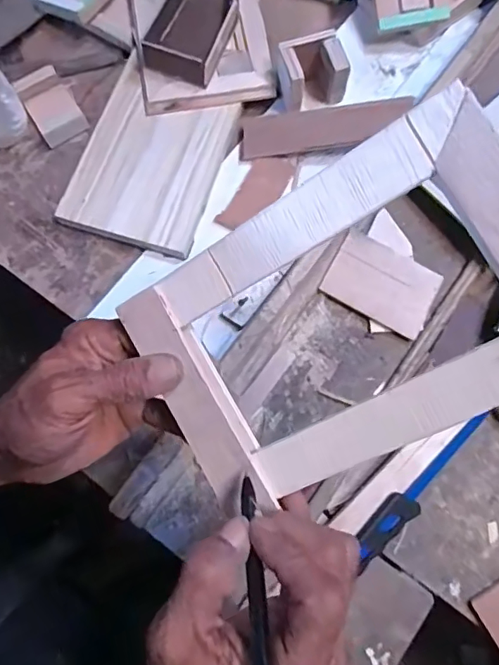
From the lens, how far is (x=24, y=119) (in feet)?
1.884

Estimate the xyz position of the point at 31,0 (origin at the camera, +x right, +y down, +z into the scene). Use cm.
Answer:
(-25.9, -39.8, 60.1)

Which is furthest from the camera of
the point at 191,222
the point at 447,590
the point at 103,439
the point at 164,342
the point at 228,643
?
the point at 191,222

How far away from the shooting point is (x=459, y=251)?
0.528 metres

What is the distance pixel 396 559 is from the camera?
1.581 feet

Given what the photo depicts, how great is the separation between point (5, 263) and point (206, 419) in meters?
0.380

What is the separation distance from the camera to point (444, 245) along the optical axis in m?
0.534

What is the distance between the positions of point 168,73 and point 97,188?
15.4 centimetres

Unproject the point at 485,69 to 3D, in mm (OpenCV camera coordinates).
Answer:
(273, -304, 563)

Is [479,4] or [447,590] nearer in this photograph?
[447,590]

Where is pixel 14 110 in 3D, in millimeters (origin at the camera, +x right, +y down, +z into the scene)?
(-249, -238, 543)

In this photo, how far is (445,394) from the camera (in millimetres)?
233

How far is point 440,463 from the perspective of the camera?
490 millimetres

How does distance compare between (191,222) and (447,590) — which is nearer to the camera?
(447,590)

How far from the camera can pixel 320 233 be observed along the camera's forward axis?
0.791ft

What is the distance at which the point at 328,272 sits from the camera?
20.40 inches

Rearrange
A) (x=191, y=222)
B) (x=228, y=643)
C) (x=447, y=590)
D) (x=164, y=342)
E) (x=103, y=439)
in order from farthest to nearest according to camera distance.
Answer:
(x=191, y=222)
(x=447, y=590)
(x=103, y=439)
(x=164, y=342)
(x=228, y=643)

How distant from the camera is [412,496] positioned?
1.588ft

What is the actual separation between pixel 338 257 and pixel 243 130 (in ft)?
0.653

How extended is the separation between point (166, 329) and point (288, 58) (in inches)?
15.77

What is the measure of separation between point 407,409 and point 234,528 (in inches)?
3.83

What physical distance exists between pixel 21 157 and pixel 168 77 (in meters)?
0.190

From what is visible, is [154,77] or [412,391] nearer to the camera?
[412,391]
